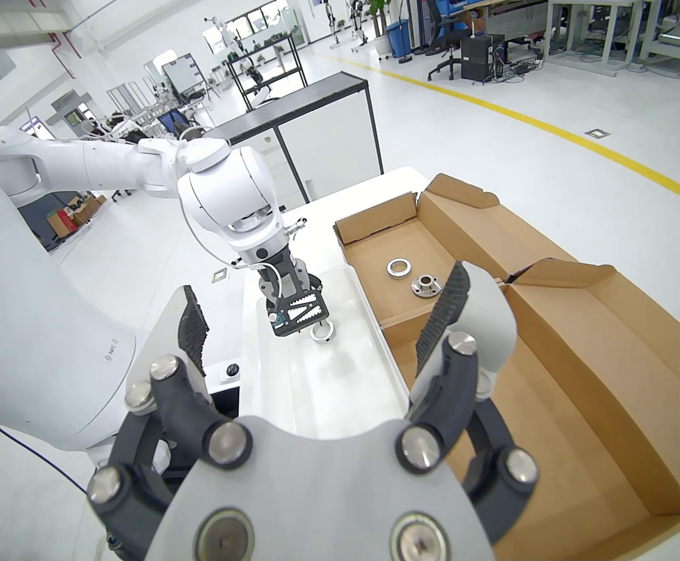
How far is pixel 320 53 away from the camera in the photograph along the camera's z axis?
17.510 feet

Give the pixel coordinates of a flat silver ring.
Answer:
(397, 268)

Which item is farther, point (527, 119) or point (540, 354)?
point (527, 119)

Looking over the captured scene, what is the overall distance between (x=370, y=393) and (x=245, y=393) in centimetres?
23.2

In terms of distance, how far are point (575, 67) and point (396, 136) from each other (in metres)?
2.13

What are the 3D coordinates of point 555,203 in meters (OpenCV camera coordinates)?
(1.349, -0.393, 1.418)

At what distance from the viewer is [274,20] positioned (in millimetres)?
5017

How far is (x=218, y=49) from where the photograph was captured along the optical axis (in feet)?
17.01

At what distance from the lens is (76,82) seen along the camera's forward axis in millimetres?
4928

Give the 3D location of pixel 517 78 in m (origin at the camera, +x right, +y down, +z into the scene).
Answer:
(2.132, -2.130, 2.640)

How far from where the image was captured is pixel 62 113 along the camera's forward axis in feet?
15.74

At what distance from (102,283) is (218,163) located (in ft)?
9.82

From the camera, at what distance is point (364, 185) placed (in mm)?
836

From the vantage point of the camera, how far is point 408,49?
4.24 m

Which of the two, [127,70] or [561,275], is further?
[127,70]

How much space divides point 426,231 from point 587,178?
1666 millimetres

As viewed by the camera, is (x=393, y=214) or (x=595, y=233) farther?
(x=595, y=233)

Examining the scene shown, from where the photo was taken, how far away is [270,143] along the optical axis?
3.198ft

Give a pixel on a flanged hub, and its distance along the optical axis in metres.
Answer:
(425, 284), 0.484 metres
